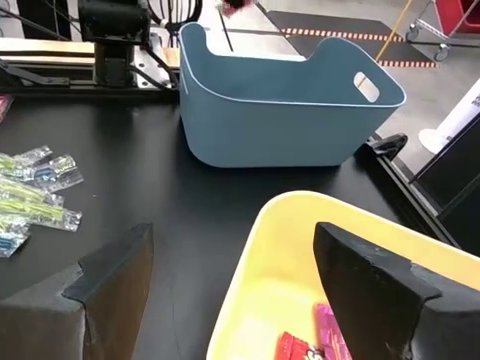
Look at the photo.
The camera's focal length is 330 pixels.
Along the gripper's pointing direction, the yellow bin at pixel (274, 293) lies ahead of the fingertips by 16 centimeters.
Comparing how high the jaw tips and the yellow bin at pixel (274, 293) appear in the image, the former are higher.
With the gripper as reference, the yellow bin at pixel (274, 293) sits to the right.
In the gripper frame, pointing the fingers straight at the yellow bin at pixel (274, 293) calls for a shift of 6 centimeters right and 16 centimeters down.
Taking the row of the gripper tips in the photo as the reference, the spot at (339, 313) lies below it.
